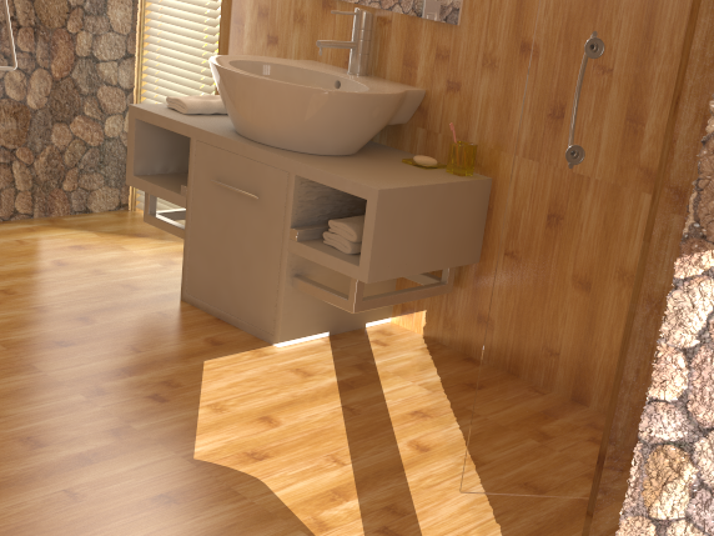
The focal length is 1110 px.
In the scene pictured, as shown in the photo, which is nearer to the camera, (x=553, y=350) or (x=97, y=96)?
(x=553, y=350)

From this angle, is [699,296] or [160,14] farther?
[160,14]

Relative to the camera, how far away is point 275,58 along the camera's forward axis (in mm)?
3728

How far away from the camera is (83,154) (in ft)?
14.5

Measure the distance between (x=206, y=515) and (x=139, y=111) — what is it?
5.65ft

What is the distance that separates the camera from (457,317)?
351 centimetres

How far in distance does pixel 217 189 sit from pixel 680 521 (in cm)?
218

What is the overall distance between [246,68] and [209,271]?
66 cm

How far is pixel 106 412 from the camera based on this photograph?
9.22 feet

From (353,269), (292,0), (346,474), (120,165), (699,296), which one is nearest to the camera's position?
(699,296)

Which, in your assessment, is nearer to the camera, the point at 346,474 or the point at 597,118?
the point at 597,118

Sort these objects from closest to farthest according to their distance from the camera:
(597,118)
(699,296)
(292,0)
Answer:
(699,296), (597,118), (292,0)

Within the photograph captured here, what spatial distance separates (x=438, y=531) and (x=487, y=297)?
44.9 inches

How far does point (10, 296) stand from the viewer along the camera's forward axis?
3.53 metres

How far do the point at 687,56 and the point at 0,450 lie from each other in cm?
179

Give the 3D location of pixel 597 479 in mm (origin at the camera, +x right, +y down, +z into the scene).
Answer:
(375, 330, 1693)

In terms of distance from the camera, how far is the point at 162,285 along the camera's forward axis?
12.5 feet

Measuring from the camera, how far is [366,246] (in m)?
3.05

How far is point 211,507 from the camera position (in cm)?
241

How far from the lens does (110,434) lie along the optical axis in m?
2.70

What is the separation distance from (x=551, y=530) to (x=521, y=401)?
301mm

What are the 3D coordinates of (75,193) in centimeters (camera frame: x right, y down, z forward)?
(-108, -28, 445)

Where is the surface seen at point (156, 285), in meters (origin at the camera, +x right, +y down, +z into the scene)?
(-0.67, 0.06, 3.80)
